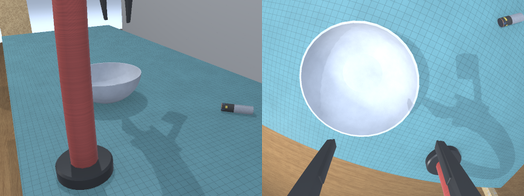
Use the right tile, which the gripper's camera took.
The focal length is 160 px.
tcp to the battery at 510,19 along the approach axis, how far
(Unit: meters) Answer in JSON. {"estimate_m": 0.175}
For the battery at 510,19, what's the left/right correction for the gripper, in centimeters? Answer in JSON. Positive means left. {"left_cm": -23.1}
